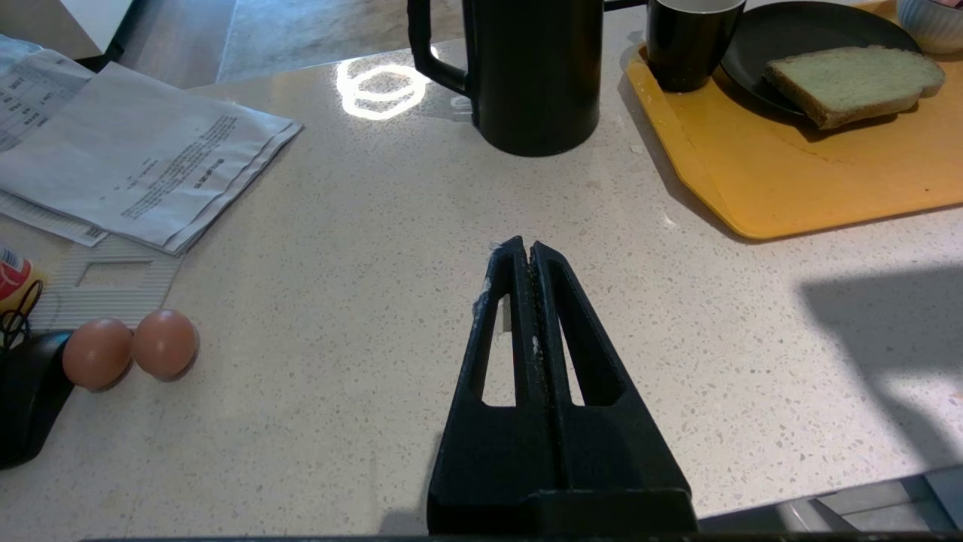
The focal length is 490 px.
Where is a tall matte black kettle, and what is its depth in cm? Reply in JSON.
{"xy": [533, 38], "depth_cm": 41.9}
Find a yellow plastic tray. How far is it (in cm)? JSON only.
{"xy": [791, 179], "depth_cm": 46.0}
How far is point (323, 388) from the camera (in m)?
0.41
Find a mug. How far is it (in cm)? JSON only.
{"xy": [690, 23], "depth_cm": 47.0}
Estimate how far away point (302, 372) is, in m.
0.42
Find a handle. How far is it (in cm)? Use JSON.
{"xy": [442, 72], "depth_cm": 51.0}
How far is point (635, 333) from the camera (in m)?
0.39
